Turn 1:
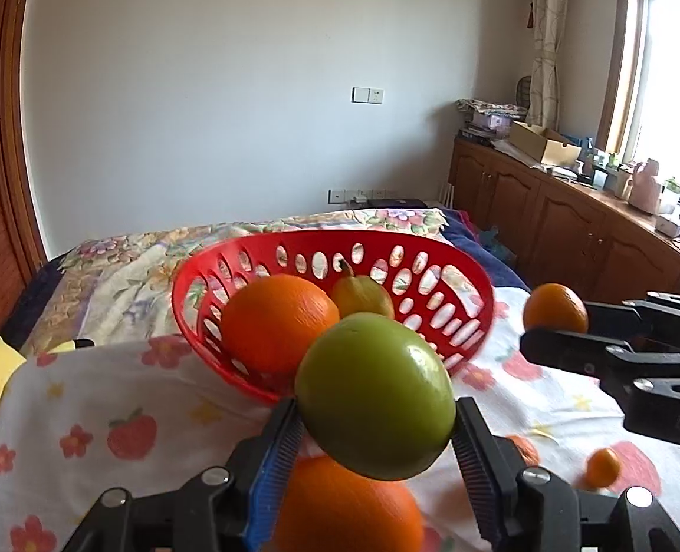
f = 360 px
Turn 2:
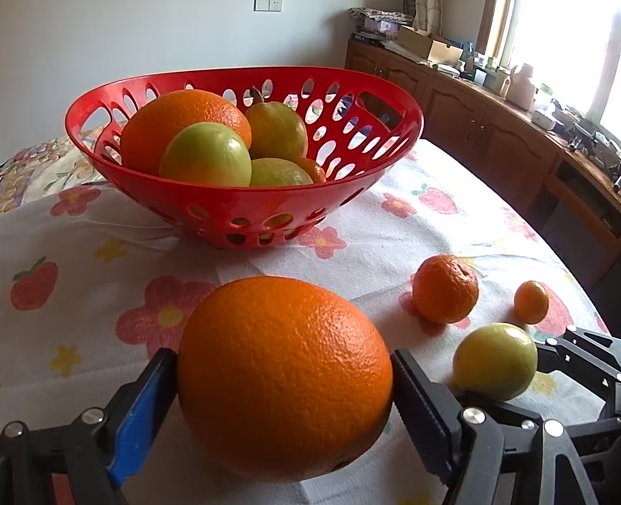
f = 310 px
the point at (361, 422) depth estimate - 0.08m
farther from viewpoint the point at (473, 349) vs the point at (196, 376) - The point at (473, 349)
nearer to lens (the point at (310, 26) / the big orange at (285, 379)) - The big orange at (285, 379)
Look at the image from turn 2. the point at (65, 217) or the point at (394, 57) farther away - The point at (394, 57)
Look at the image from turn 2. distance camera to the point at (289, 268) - 0.21m
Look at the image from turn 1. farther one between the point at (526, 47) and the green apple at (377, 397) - The point at (526, 47)
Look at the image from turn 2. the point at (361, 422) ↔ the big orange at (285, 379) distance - 0.03m
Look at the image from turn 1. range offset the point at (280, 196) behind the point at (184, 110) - 0.41m
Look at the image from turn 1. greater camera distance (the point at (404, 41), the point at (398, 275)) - The point at (404, 41)
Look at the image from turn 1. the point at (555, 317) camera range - 0.15m
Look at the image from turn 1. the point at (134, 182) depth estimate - 1.72m
